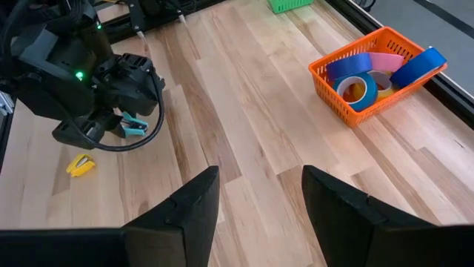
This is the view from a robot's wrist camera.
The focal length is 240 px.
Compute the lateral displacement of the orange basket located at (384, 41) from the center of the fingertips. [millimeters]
Right by 221 millimetres.
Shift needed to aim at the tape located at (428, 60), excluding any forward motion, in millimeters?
Right by 226 millimetres / up by 37 millimetres.
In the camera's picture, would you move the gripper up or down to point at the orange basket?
Up.
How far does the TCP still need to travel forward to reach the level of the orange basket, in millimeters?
321 millimetres.
